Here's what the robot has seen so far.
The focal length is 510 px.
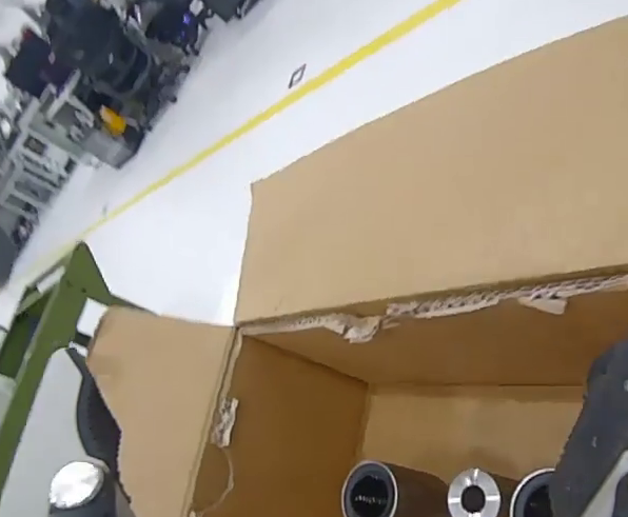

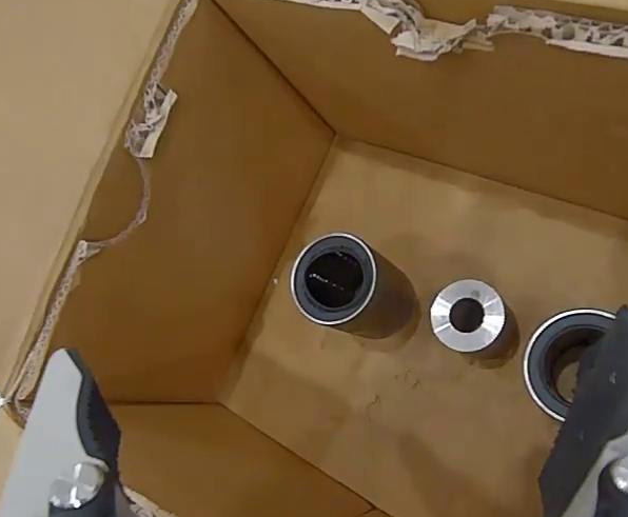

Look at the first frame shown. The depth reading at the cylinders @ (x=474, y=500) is 0.30 metres.
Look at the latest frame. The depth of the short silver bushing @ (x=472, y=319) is 0.26 metres.
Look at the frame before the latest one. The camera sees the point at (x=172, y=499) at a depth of 0.34 metres.
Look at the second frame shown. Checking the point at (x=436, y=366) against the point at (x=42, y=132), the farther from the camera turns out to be the point at (x=436, y=366).
